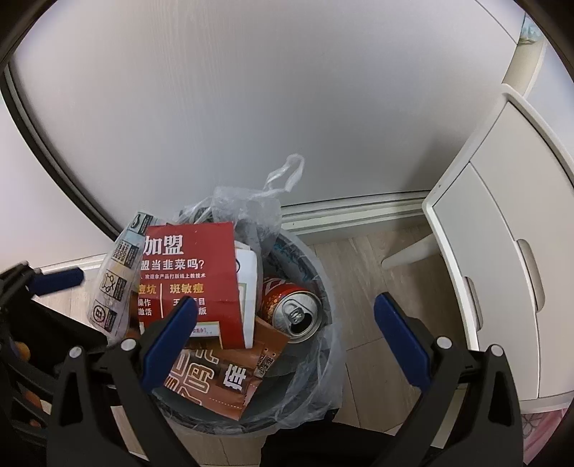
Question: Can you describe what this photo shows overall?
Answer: A round bin lined with a clear plastic bag stands on a tiled floor, holding discarded packaging and a drink can. Pale panels rise behind it, and a white cabinet with handles is on the right. Dark gripper parts with blue tips reach in from the bottom and left edges.

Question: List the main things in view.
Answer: Lined bin, discarded packaging, drink can, plastic bag, white cabinet, tiled floor, blue-tipped gripper parts

Question: How far away from the viewer does the spot at pixel [325, 313] sit, in centimetres?
Answer: The spot at pixel [325, 313] sits about 20.2 centimeters away.

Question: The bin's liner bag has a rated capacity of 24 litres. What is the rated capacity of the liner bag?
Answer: 24 litres

Question: Which of these two is further from the camera: the spot at pixel [317, 341], the spot at pixel [400, 377]?
Answer: The spot at pixel [400, 377] is the farther one.

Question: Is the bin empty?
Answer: No, there is rubbish in it.

Question: Depth reading at the point at [251, 107], in centimetres?
Answer: About 23.7 centimeters.

